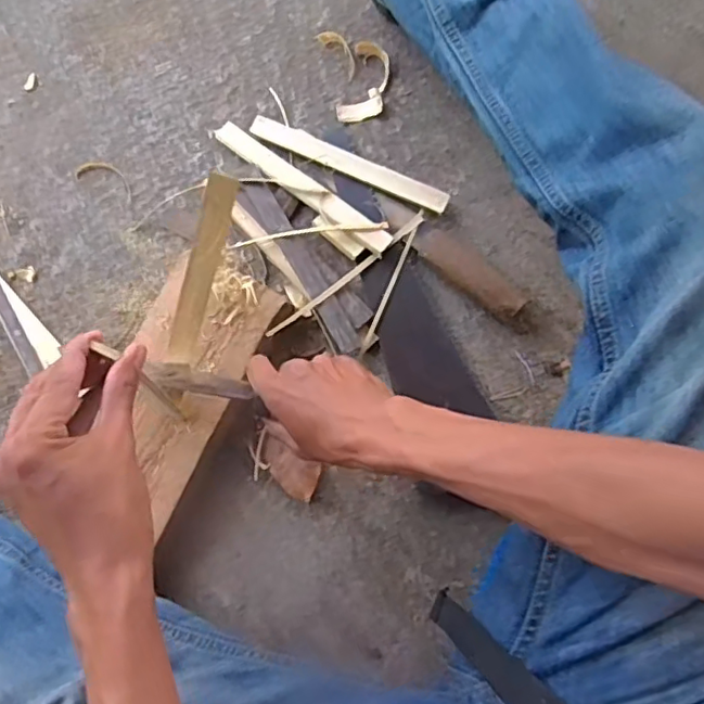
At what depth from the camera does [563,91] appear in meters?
0.52

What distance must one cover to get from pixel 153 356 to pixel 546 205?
376mm

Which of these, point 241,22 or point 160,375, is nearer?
point 160,375

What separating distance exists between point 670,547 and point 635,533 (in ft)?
0.05

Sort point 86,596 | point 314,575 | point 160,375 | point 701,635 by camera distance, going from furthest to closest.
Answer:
point 314,575 > point 160,375 > point 701,635 > point 86,596

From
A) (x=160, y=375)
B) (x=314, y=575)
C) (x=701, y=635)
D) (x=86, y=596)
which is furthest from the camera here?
(x=314, y=575)

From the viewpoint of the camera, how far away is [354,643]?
2.079 ft

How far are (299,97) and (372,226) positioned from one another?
0.18 meters

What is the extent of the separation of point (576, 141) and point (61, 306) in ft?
1.72

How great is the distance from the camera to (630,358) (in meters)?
0.45

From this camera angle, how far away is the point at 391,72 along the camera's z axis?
69.9cm

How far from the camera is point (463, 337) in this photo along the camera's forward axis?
67.6cm

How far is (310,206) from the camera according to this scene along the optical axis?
666 millimetres

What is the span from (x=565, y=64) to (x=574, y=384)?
10.10 inches

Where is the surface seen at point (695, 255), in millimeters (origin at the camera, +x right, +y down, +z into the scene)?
(221, -64, 431)

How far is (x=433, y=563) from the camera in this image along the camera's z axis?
2.117ft

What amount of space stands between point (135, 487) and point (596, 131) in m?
0.42

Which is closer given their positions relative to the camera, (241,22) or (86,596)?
(86,596)

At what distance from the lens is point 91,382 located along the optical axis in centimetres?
39.4

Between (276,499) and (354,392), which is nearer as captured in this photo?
(354,392)

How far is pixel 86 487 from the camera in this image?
0.34 m

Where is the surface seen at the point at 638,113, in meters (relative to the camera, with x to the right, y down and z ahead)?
(0.207, -0.174, 0.473)

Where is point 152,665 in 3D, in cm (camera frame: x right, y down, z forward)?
(-10.2, 15.9, 33.1)
